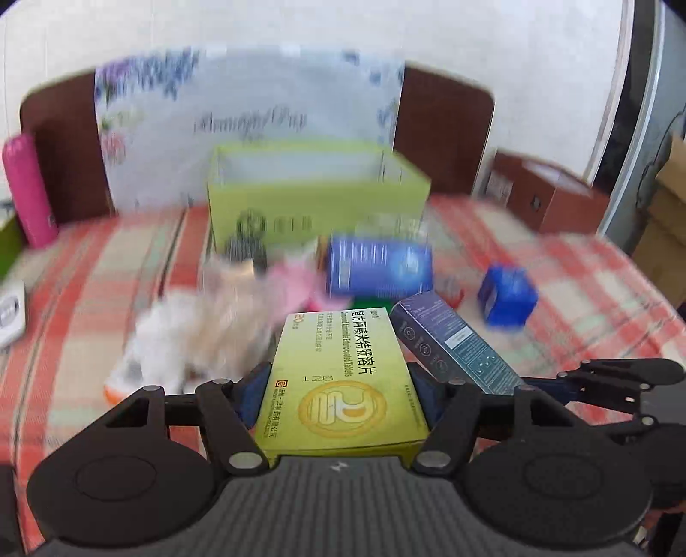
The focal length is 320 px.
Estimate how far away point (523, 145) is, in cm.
60.1
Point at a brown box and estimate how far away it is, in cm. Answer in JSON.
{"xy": [546, 196], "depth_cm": 48.5}
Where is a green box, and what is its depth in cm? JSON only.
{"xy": [282, 192], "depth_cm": 34.5}
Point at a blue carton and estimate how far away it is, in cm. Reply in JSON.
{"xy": [394, 269], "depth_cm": 31.1}
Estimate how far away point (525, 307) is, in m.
0.318
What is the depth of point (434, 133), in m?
0.513
